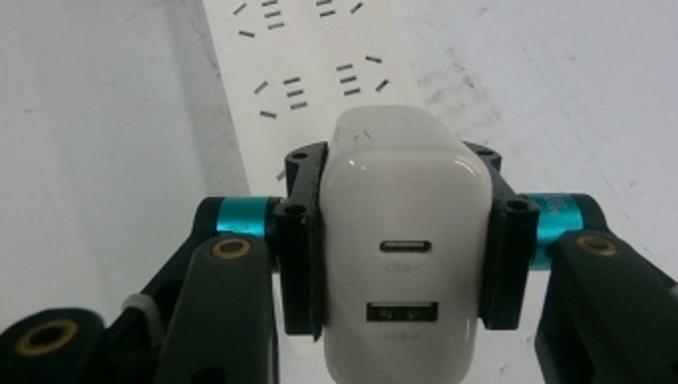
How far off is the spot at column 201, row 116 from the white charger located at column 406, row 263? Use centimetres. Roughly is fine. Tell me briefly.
Close to 17 cm.

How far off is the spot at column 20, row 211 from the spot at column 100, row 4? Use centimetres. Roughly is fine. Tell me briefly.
Close to 12 cm.

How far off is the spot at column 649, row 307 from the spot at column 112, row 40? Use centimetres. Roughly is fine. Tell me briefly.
Close to 26 cm.

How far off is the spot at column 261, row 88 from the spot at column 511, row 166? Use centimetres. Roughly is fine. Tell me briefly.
Close to 13 cm.

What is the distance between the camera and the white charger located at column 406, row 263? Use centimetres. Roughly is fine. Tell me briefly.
Somewhere near 9 cm.

